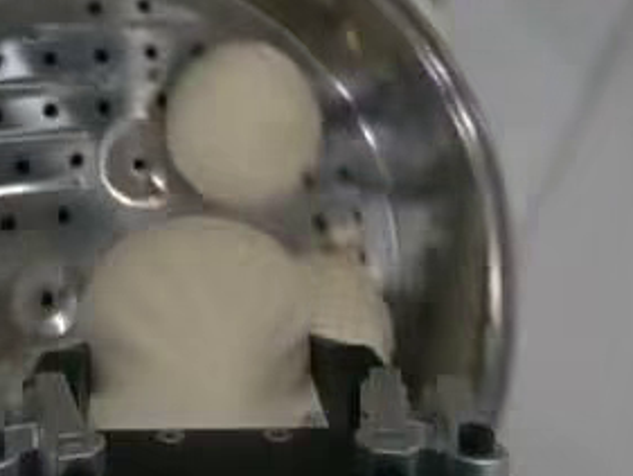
The estimated depth of the point at [591, 41] from the camera is 75.0 cm.
The estimated depth of the point at [602, 285] from the camera is 62.0 cm.
Of the held baozi located at [210, 325] and the point at [1, 366], the one nearer the lens is the held baozi located at [210, 325].
From the viewpoint of this photo, the point at [625, 152] is 68.3 cm away.
A string stretched from the held baozi located at [210, 325] to the point at [1, 366] would measure 11.9 cm.
The photo places the point at [167, 10] at a depth of 34.4 cm.
The 3D distance between the point at [625, 152] and the point at [591, 41] comes to 13.1 cm.
